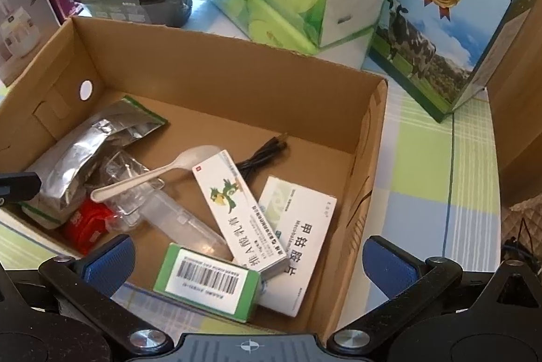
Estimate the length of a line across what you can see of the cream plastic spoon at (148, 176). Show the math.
Actual size ≈ 14.1 cm
Edge pixels: (93, 201), (218, 147)
Size in the image = √((218 - 93)² + (201 - 147)²) = 136 px
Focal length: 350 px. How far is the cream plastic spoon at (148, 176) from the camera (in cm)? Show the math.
Depth = focal length × actual size / size in the image = 350 × 14.1 / 136 = 36.3 cm
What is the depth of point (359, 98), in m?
0.296
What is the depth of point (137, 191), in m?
0.332
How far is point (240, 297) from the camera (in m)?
0.180
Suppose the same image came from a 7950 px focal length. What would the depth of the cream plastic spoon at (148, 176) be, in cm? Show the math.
Depth = focal length × actual size / size in the image = 7950 × 14.1 / 136 = 824.2 cm
